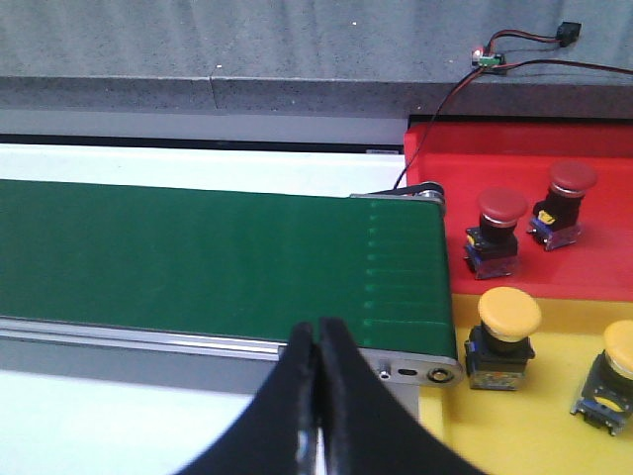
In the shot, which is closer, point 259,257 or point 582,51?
point 259,257

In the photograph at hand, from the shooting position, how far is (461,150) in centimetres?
57.1

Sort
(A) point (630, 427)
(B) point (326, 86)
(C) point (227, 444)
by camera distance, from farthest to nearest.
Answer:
1. (B) point (326, 86)
2. (A) point (630, 427)
3. (C) point (227, 444)

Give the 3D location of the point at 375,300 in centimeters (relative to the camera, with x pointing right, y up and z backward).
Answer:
(4.2, -5.1, -33.3)

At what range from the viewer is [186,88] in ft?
1.82

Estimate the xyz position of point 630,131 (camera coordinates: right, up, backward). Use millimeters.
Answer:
(344, 103, -533)

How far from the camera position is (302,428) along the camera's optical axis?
0.07 m

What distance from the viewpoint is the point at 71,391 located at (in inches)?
14.69

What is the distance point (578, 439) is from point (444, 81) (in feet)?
1.15

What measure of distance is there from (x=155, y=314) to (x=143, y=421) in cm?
8.3

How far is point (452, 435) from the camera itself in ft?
1.09

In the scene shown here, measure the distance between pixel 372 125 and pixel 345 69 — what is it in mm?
71

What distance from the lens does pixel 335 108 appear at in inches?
21.70

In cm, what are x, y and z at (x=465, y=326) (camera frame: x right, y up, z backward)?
(12.2, -8.0, -39.2)

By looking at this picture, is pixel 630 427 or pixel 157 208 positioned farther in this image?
pixel 157 208

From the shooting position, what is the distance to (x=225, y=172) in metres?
0.58

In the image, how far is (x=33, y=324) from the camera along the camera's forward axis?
0.34m

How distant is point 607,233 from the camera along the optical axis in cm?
46.4

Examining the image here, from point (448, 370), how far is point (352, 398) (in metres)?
0.24

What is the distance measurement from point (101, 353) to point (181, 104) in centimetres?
30.1

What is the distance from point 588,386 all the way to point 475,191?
24.7cm

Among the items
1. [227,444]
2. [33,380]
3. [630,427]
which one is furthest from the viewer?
[33,380]

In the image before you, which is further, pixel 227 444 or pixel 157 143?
pixel 157 143
